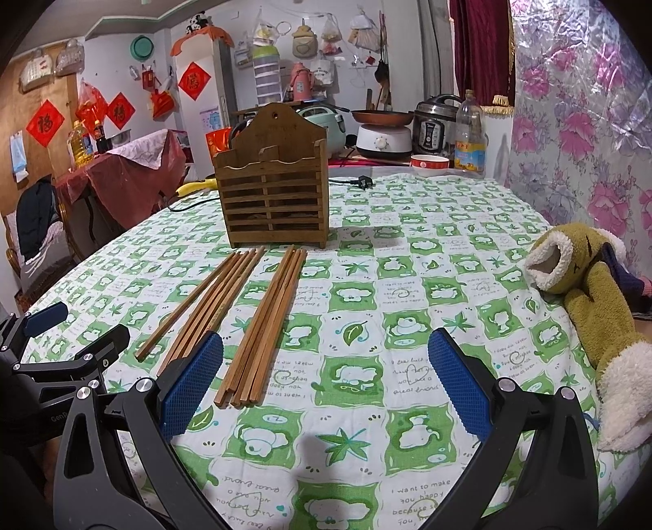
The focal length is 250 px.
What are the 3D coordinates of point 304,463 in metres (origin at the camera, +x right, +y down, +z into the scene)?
(-0.013, 0.114, 0.108)

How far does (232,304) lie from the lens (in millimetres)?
241

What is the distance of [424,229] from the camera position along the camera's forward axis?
0.351 m

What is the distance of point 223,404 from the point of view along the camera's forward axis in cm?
14.4

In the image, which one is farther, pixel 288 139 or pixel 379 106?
pixel 379 106

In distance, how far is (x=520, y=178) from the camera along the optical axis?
1.736 feet

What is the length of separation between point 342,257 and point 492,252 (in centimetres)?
20.3

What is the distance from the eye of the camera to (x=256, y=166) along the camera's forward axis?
0.289 metres

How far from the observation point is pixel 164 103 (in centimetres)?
202.6

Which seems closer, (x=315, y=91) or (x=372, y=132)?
(x=372, y=132)

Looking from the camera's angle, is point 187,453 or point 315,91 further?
point 315,91

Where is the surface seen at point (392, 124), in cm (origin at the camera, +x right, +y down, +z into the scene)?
(24.1, -50.1, 79.6)

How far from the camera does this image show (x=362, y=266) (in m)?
0.280

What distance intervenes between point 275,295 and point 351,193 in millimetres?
359

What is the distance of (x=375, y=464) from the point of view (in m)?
0.105

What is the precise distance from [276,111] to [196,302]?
10.70 inches

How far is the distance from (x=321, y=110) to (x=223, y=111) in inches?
68.37

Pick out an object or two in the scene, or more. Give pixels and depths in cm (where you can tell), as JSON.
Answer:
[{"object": "plush toy", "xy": [591, 310]}, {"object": "wooden holder", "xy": [273, 204], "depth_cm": 31.5}]
